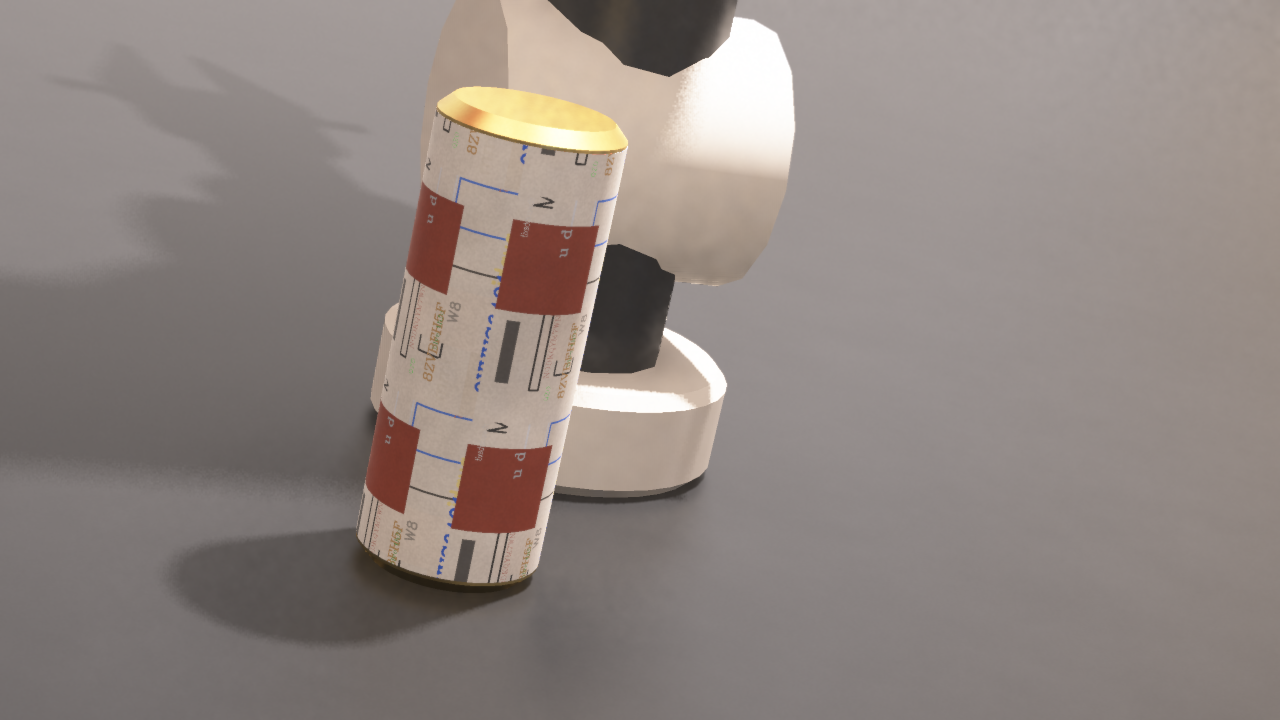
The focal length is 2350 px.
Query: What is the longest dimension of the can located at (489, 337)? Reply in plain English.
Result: Somewhere around 139 mm.
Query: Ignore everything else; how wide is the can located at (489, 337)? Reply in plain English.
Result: The can located at (489, 337): about 52 mm.
